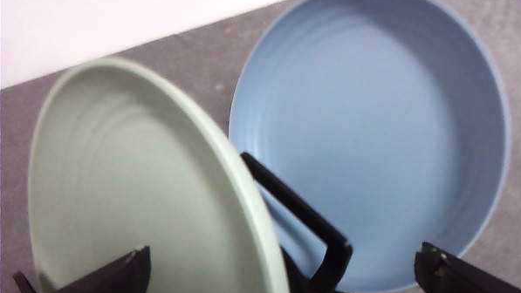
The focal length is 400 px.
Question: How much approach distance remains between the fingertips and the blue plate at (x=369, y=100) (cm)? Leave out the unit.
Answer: 16.1

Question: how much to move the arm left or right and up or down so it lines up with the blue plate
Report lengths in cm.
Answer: 5.8 to the right and 2.6 up

